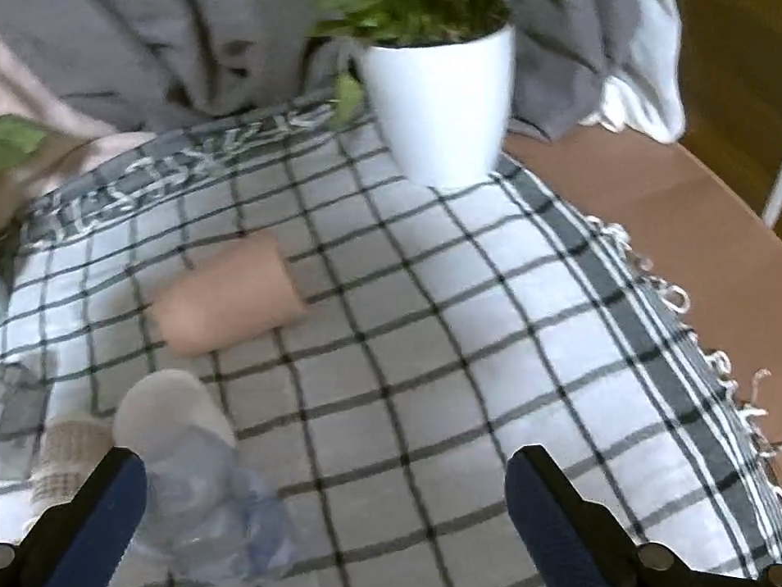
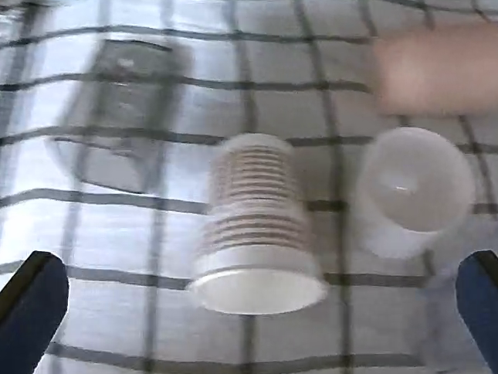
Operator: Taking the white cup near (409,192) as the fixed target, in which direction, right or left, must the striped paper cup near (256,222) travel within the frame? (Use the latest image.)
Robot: Right.
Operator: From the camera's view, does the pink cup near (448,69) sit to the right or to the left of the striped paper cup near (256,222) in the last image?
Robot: Right.
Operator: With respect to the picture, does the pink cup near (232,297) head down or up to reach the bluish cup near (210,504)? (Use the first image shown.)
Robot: Down.
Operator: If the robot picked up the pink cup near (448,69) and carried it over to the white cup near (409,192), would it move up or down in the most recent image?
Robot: Down.
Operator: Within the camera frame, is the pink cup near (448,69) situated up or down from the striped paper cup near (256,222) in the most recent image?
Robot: Up.
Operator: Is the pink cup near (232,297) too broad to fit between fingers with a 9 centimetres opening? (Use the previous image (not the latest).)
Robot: Nope.
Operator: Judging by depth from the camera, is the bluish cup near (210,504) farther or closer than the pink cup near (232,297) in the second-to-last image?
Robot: Closer.
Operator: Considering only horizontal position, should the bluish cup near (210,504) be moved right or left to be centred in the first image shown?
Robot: Right.
